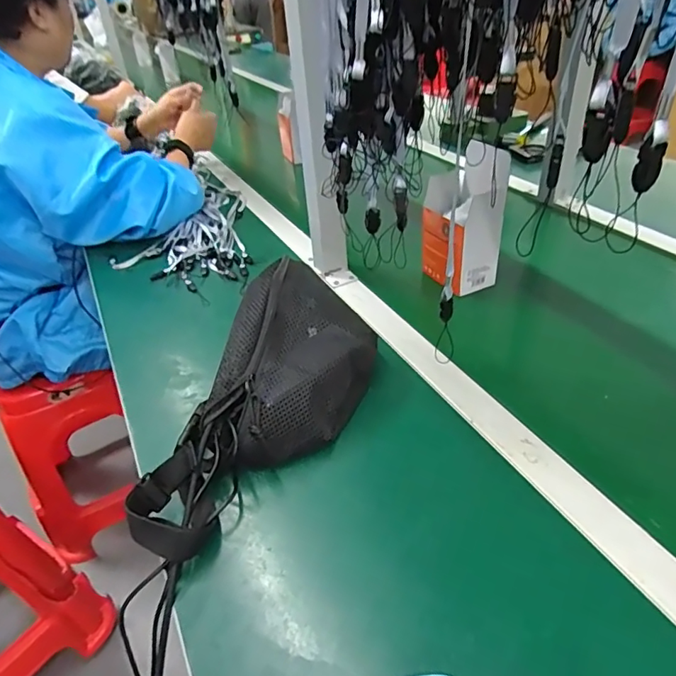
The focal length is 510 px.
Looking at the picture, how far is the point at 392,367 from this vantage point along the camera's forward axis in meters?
0.560

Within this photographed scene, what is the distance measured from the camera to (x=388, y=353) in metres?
0.574

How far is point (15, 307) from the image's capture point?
2.986 feet

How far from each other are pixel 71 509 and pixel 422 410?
1.019 meters

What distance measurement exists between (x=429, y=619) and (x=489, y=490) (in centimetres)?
12.0

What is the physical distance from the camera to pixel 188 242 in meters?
0.820

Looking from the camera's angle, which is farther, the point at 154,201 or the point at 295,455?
the point at 154,201

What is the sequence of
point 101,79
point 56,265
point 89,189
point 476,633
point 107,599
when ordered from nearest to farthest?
point 476,633 → point 89,189 → point 56,265 → point 107,599 → point 101,79

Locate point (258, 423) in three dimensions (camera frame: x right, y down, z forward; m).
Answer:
(-0.071, 0.076, 0.450)

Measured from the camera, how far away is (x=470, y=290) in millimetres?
677

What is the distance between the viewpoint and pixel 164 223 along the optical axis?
0.865 m

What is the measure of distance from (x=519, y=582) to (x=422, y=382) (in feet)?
0.719

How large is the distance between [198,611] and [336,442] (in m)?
0.181

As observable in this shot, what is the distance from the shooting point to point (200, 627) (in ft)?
1.189

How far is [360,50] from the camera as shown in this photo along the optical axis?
333mm

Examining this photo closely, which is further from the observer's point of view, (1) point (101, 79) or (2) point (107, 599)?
(1) point (101, 79)

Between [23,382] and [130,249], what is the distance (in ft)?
1.292

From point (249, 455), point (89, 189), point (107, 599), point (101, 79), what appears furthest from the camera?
point (101, 79)

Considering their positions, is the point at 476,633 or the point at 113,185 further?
the point at 113,185

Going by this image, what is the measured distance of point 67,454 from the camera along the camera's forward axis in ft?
4.703

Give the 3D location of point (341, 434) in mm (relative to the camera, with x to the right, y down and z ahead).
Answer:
(3, 93, 492)

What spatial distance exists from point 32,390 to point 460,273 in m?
0.855

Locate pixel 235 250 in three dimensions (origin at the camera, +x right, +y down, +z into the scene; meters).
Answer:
(-0.163, -0.139, 0.805)
